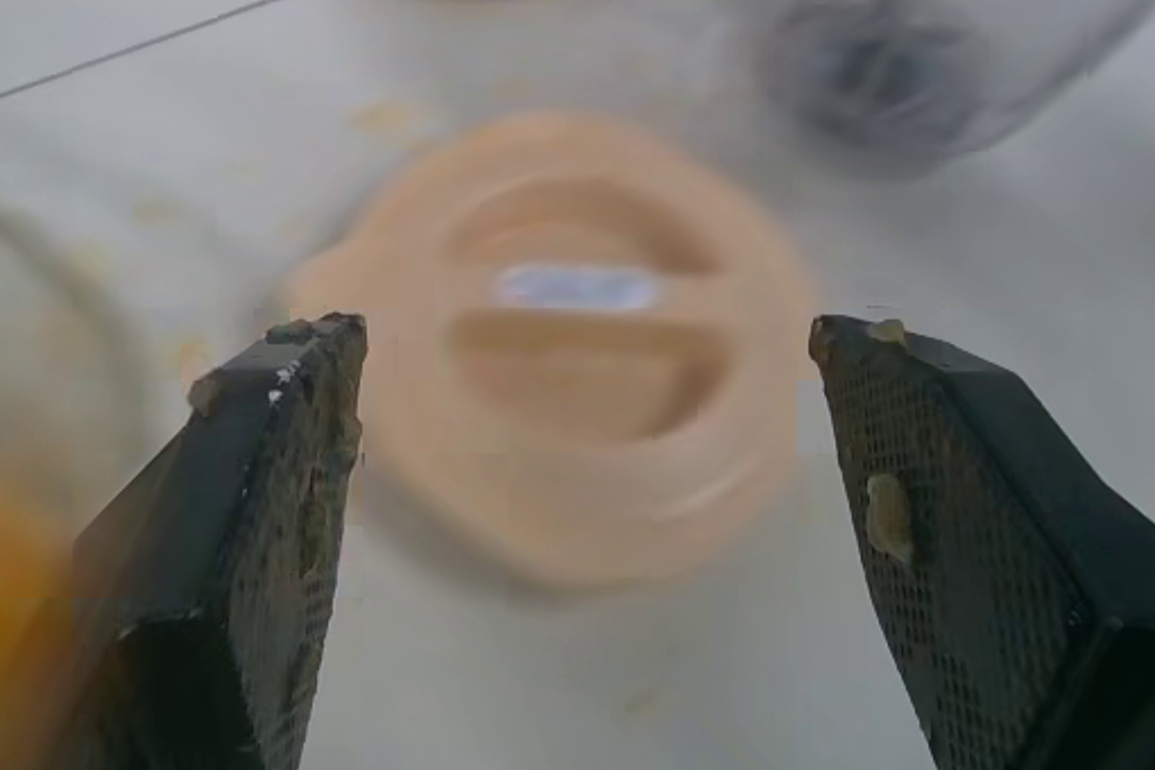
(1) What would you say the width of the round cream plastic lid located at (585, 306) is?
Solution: about 12.3cm
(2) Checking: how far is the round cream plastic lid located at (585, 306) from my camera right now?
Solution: about 21.8cm
